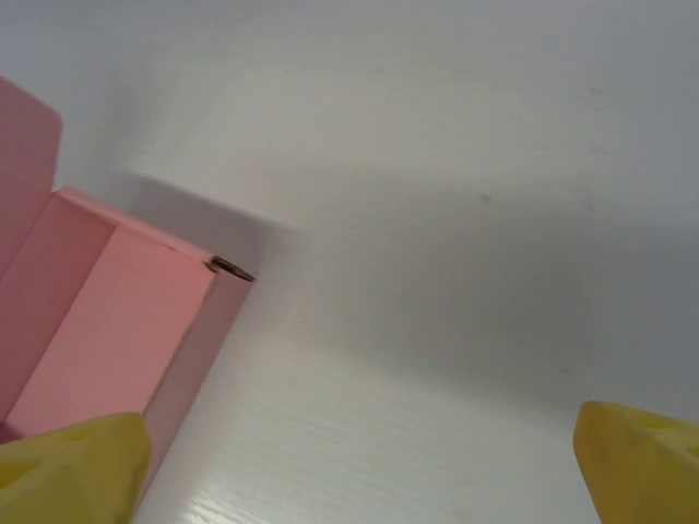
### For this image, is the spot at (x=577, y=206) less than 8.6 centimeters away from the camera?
no

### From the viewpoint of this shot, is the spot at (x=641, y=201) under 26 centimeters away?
yes

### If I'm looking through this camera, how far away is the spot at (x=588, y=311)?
17.8 centimeters

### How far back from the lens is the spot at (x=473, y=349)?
18.5 centimeters

